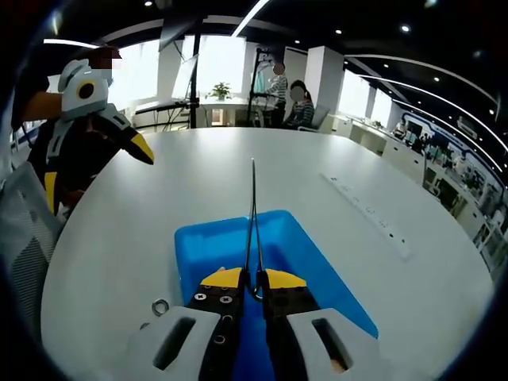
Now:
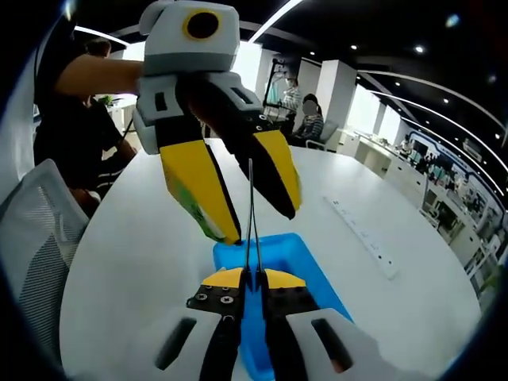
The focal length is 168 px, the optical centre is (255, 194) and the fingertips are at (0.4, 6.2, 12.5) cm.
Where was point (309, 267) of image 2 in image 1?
[307, 251]
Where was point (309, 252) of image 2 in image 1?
[304, 232]
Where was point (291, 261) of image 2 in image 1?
[283, 245]
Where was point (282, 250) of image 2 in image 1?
[270, 232]
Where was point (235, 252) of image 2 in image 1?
[205, 238]
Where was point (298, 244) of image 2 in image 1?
[291, 224]
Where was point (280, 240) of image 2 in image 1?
[266, 219]
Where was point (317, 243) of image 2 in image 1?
[315, 222]
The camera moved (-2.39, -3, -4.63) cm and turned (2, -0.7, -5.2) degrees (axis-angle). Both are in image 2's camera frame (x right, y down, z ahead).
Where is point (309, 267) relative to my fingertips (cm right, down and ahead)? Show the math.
In image 1: (307, 251)
Lens distortion: small
With the camera's turn undone = (307, 251) rotated by (-2, 0.7, 5.2) degrees = (304, 263)
Parallax in x = 304 - 309 = -5 px, too small to triangulate
Depth ≈ 19.9 cm
Right of the camera ≈ 7.3 cm
Down from the camera ≈ 9.8 cm
From the fingertips = (right, down, depth) - fingertips = (7.3, 9.8, 19.9) - (0.4, 6.2, 12.5) = (6.9, 3.6, 7.4) cm
Between the fingers? no
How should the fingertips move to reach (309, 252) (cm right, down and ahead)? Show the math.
In image 1: (304, 232)
Lens distortion: too large to triangulate
Depth ≈ 20.5 cm
Right of the camera ≈ 7.2 cm
Down from the camera ≈ 7.7 cm
From the fingertips = (right, down, depth) - fingertips = (7.2, 7.7, 20.5) - (0.4, 6.2, 12.5) = (6.8, 1.5, 8.0) cm
Between the fingers? no
